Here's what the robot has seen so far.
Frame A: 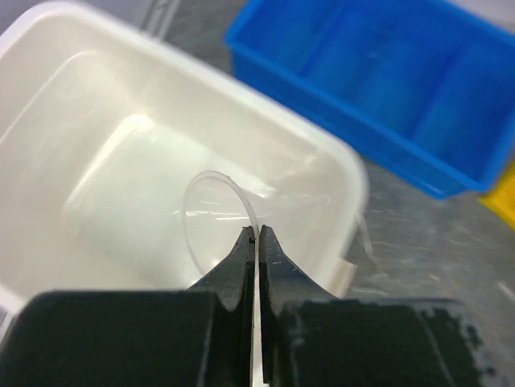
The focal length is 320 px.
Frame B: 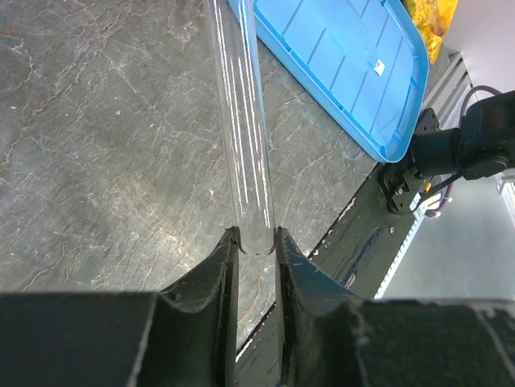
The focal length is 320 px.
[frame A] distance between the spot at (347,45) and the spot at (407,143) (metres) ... 0.198
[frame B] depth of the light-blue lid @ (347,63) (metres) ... 0.395
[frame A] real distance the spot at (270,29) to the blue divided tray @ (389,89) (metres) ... 0.191
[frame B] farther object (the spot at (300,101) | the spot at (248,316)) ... spot at (300,101)
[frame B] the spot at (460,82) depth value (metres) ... 0.618
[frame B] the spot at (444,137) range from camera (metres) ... 0.427
